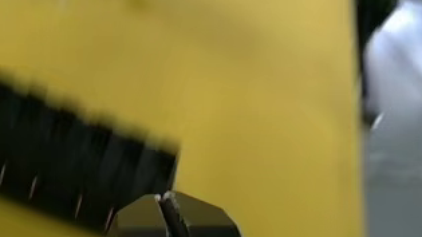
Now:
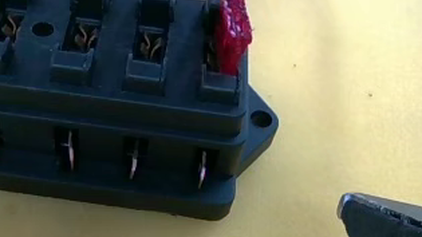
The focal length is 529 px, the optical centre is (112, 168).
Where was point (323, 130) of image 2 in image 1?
out of view
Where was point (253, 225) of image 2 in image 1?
out of view
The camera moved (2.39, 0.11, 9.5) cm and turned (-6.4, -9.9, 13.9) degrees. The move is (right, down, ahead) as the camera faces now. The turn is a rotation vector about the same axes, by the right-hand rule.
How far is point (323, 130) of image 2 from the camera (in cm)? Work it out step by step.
Match in image 1: out of view, so can't triangulate
Depth ≈ 14.3 cm
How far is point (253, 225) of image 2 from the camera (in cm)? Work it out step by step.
Match in image 1: out of view, so can't triangulate
Depth ≈ 12.6 cm
